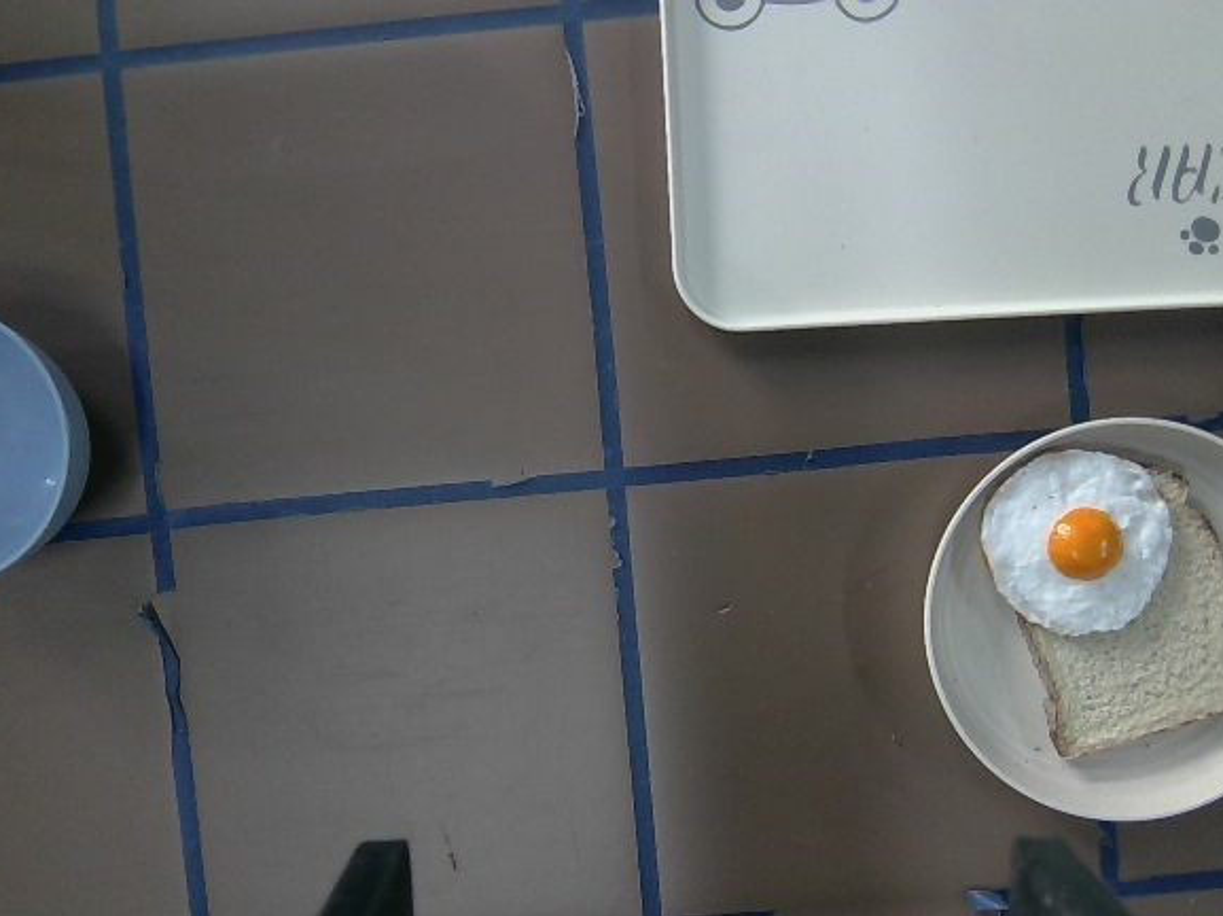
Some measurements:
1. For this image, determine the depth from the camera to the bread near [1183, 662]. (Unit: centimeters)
Approximately 48.5 cm.
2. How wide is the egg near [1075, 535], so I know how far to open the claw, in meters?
Approximately 0.091 m.
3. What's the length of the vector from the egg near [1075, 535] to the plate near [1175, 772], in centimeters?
Approximately 13.7 cm.
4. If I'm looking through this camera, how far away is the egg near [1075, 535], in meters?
Approximately 0.468 m.
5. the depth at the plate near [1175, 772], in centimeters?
Approximately 49.2 cm.
